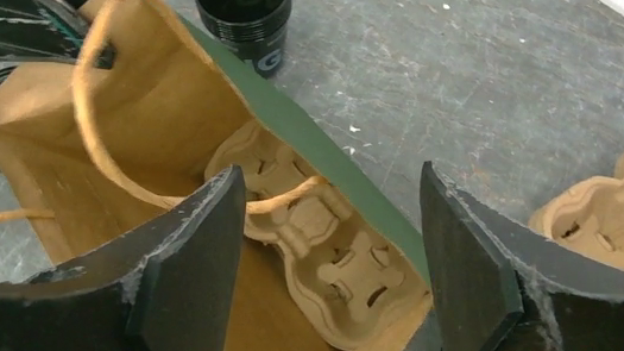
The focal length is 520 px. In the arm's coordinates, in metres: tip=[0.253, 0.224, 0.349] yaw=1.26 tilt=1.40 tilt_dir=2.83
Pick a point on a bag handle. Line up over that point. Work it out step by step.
Bag handle: at (96, 30)
Spot straight below the gripper: (322, 322)
Error right in the image ≈ -0.116 m
Error up in the image ≈ 0.105 m
Image right, in the arm's axes = (cos(yaw), sin(yaw)) = (cos(1.26), sin(1.26)) = (0.306, 0.952)
Image up, in the arm's axes = (-sin(yaw), cos(yaw)) = (-0.952, 0.306)
Move = error right * image right + error up * image up = -0.116 * (0.306, 0.952) + 0.105 * (-0.952, 0.306) = (-0.135, -0.078) m
New position = tip + move = (0.253, 0.224) + (-0.135, -0.078) = (0.118, 0.146) m
Distance to move = sqrt((-0.135)^2 + (-0.078)^2) = 0.156 m
Lined up already (within 0.02 m)? 0.156 >= 0.02, so no
